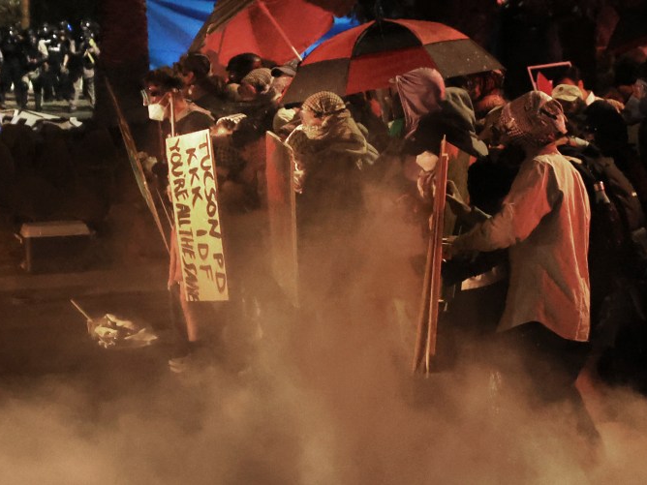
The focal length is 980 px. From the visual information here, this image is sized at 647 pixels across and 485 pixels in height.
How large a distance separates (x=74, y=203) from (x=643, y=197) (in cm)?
747

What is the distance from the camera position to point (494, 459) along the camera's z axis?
528 cm

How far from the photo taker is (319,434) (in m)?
5.76

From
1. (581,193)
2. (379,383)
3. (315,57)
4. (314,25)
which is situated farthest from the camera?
(314,25)

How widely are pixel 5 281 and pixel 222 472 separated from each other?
6291mm

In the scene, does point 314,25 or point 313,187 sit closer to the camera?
point 313,187

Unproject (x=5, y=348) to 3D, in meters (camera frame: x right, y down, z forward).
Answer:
(-2.75, 0.91, 8.35)

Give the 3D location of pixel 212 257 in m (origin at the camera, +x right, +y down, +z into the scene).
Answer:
(-0.73, 0.10, 6.39)

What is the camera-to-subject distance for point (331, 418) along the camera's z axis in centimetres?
594

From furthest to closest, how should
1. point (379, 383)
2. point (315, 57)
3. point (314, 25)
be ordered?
point (314, 25) > point (315, 57) > point (379, 383)

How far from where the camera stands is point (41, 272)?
11125 millimetres

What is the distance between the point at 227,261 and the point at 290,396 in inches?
43.9

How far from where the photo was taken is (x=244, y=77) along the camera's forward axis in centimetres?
770

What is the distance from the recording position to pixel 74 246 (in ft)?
37.2

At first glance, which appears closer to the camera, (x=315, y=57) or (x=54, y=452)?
(x=54, y=452)

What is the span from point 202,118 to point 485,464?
317 centimetres

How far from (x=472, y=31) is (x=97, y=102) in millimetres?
5917

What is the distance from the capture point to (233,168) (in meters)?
7.09

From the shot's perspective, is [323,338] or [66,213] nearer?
[323,338]

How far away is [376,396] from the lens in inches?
235

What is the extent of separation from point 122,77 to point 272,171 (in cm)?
758

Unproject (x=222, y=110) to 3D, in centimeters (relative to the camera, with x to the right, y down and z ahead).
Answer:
(-77, -101, 745)

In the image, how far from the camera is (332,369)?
6237 mm
